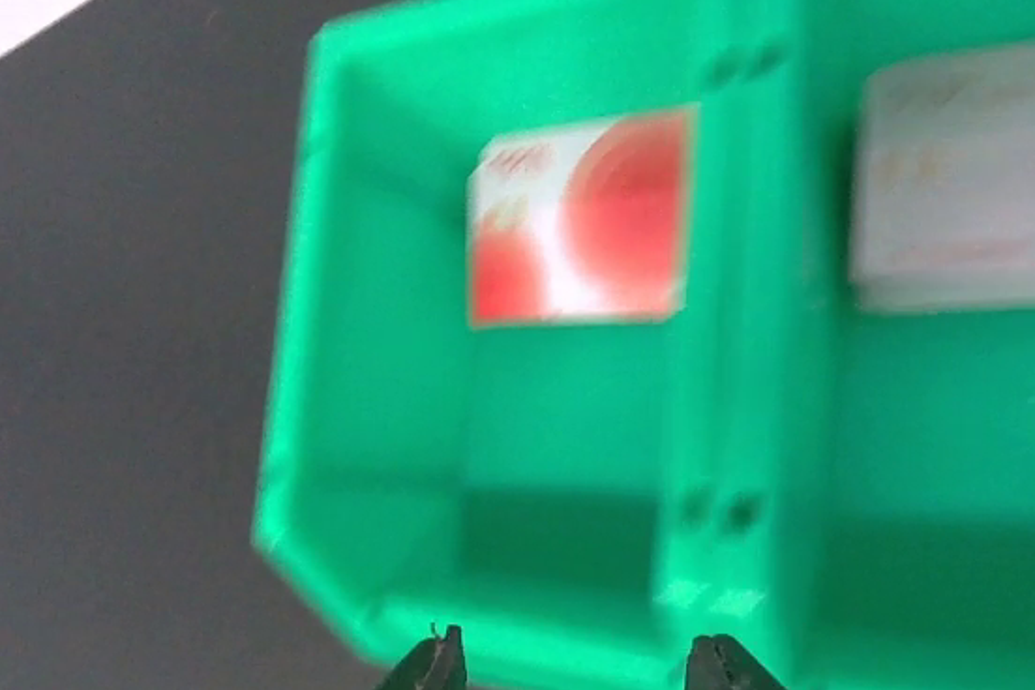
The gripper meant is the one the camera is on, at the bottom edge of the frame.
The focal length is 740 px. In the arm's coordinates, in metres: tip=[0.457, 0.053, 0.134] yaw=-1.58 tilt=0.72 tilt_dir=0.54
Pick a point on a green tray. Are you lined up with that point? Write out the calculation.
Green tray: pixel (910, 505)
Where the gripper would land if lowered vertically: (682, 628)
Gap right in the picture ≈ 0.040 m
Gap up in the picture ≈ 0.024 m
Picture right, in the arm's axes = (cos(yaw), sin(yaw)) = (cos(-1.58), sin(-1.58)) = (-0.009, -1.000)
Picture up, in the arm's axes = (-sin(yaw), cos(yaw)) = (1.000, -0.009)
Move = gap right × picture right + gap up × picture up = 0.040 × (-0.009, -1.000) + 0.024 × (1.000, -0.009) = (0.024, -0.040) m
New position = tip + move = (0.457, 0.053) + (0.024, -0.040) = (0.481, 0.013) m
Distance to move = √(0.024² + (-0.040)²) = 0.047 m
Lined up (within 0.02 m)? 0.047 ≥ 0.02, so no
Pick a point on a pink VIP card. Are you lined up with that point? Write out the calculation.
Pink VIP card: pixel (576, 205)
Where the gripper would land if lowered vertically: (682, 628)
Gap right in the picture ≈ -0.045 m
Gap up in the picture ≈ 0.116 m
Picture right, in the arm's axes = (cos(yaw), sin(yaw)) = (cos(-1.58), sin(-1.58)) = (-0.009, -1.000)
Picture up, in the arm's axes = (-sin(yaw), cos(yaw)) = (1.000, -0.009)
Move = gap right × picture right + gap up × picture up = -0.045 × (-0.009, -1.000) + 0.116 × (1.000, -0.009) = (0.116, 0.044) m
New position = tip + move = (0.457, 0.053) + (0.116, 0.044) = (0.573, 0.097) m
Distance to move = √(0.116² + 0.044²) = 0.124 m
Lined up (within 0.02 m)? 0.124 ≥ 0.02, so no
